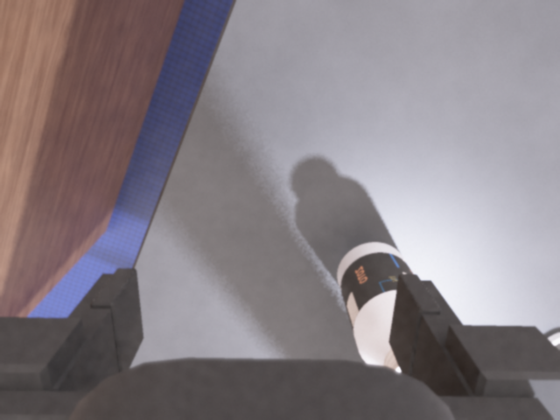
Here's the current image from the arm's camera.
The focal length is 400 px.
Depth reading at the bottle at (x=372, y=297)? (Unit: inches)
Answer:
9.0 inches, roughly.
The spot at (x=492, y=119) from the bottle at (x=372, y=297), distance? (Unit: inches)
Answer:
Straight line: 5.4 inches.
Between the spot at (x=395, y=199) and the spot at (x=53, y=268), what's closest to the camera?
Answer:
The spot at (x=395, y=199) is in front.
Which is closest to the camera between the spot at (x=19, y=94) and the spot at (x=366, y=238)?
Answer:
The closer one is the spot at (x=366, y=238).
For this image, determine the depth of the spot at (x=356, y=219). (Unit: inches)
Answer:
The spot at (x=356, y=219) sits about 10.9 inches away.
